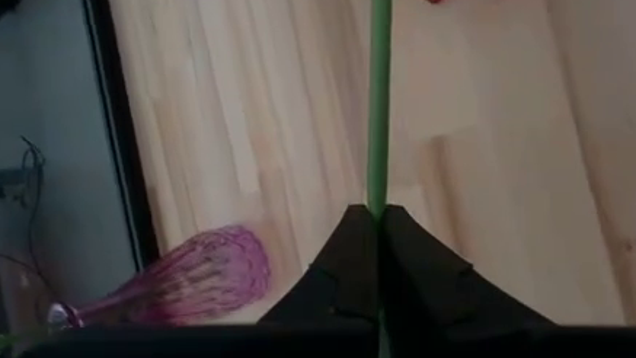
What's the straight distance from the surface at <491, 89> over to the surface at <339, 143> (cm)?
10.9 centimeters
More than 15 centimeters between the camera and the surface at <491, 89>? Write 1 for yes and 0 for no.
1
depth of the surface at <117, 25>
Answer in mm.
469 millimeters
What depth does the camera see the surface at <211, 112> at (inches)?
15.7 inches
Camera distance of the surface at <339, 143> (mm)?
323 millimeters
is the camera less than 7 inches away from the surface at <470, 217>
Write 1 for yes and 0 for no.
0
